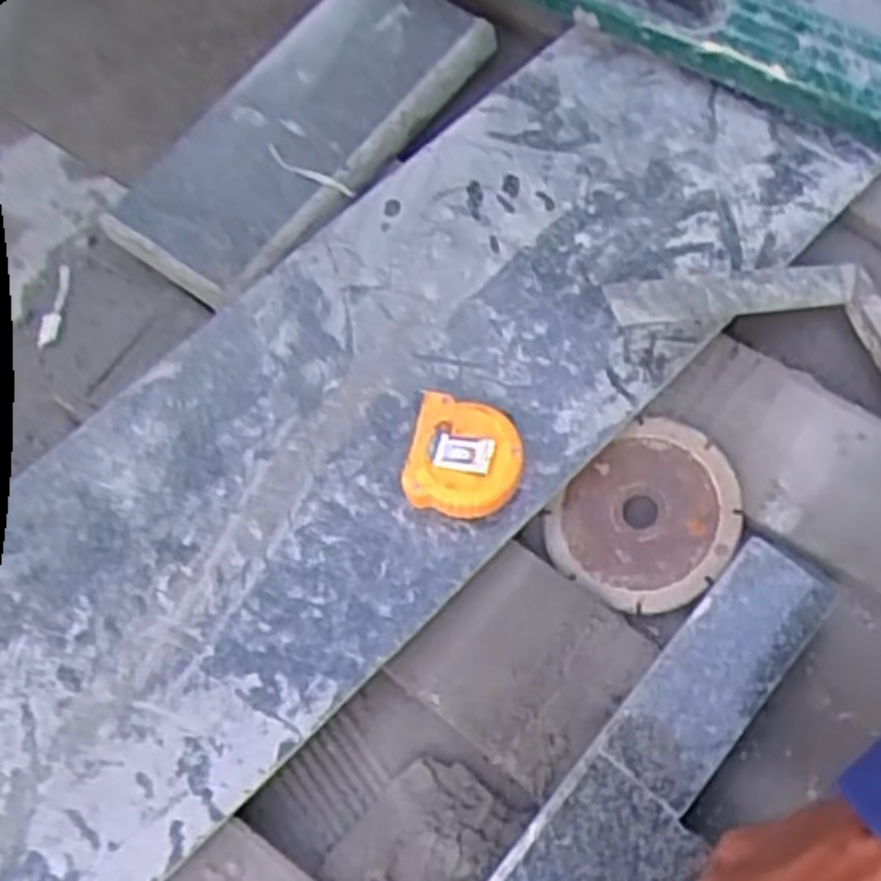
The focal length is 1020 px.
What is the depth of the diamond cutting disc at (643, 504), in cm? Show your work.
Opposite edges: (721, 451), (586, 587)
Actual size ≈ 10.4 cm
Size in pixels = √((721 - 586)² + (587 - 451)²) = 192 px
Depth = focal length × actual size / size in pixels = 1020 × 10.4 / 192 = 55.2 cm
